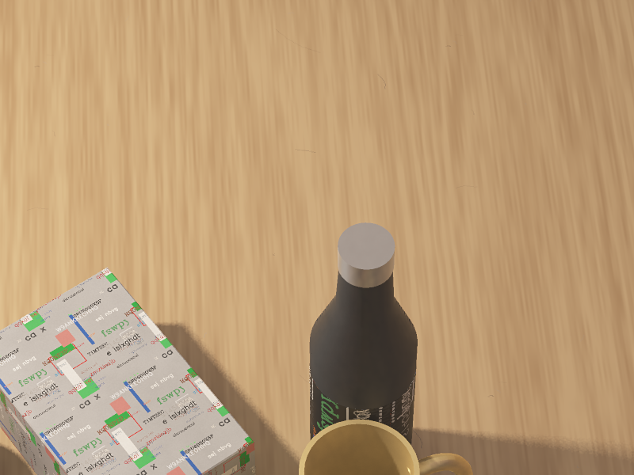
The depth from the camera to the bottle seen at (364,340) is 4.3 feet.
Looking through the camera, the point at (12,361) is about 4.7 feet away.
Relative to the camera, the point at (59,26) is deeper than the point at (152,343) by 0.7 feet.
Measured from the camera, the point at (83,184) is 5.2 feet away.
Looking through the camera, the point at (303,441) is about 4.8 feet away.
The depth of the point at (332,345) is 4.4 feet.
